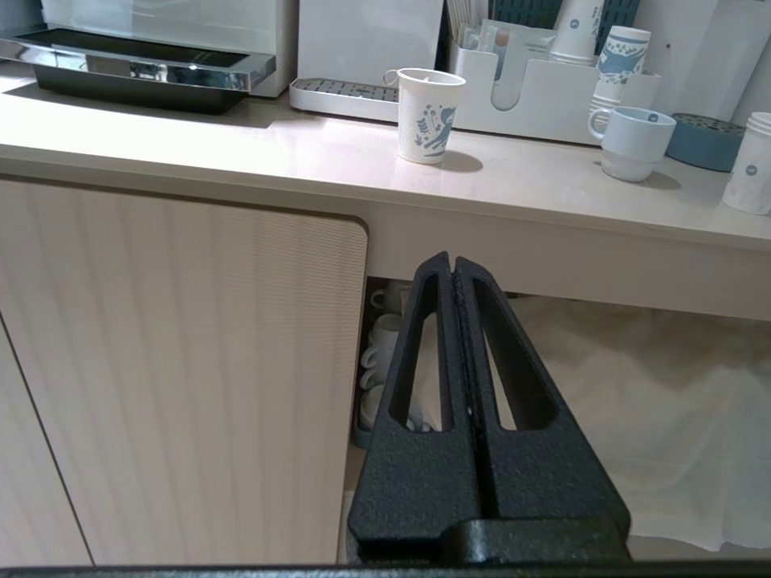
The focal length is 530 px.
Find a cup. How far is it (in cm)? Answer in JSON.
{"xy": [429, 87], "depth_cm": 53.5}
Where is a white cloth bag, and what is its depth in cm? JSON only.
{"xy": [686, 386], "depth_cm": 80.9}
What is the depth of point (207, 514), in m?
0.796
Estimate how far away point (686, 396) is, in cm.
80.9
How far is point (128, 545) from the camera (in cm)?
84.3
